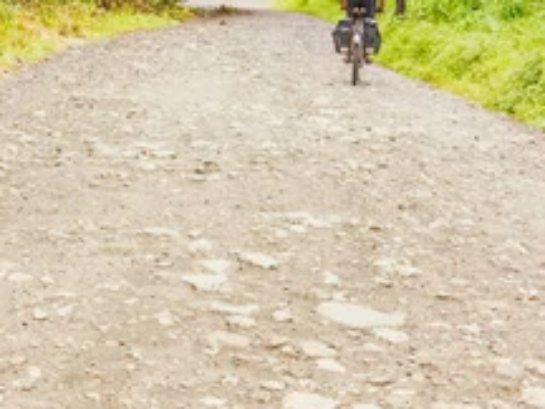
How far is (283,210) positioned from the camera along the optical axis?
4537 millimetres

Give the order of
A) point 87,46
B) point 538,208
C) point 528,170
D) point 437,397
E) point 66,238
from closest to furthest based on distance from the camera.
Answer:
point 437,397, point 66,238, point 538,208, point 528,170, point 87,46

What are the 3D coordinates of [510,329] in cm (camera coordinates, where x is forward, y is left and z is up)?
(332, -75, -39)

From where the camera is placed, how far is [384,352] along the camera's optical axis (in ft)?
10.0

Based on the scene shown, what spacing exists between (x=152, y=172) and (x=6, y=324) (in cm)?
209

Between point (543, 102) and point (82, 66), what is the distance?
3.95 m

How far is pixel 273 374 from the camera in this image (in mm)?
2851

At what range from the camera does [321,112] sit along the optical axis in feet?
24.2

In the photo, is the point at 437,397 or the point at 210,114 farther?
the point at 210,114

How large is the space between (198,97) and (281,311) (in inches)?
178

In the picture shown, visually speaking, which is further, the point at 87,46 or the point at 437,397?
the point at 87,46

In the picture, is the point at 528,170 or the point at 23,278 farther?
the point at 528,170

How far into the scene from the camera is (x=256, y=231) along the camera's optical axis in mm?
4200

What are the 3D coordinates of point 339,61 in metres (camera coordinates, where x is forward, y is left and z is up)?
(11.74, -0.77, 1.65)

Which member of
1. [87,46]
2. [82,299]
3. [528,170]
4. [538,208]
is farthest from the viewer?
[87,46]

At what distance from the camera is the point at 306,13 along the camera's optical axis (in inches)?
1027

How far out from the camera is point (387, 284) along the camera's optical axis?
3655mm

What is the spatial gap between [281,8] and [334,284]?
992 inches

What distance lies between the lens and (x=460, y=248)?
4161mm

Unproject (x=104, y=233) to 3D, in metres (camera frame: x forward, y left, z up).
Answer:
(4.03, 0.66, -0.11)

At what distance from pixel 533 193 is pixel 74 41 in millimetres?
7112

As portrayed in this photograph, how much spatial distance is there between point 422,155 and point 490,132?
55.4 inches

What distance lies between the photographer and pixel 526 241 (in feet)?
14.3
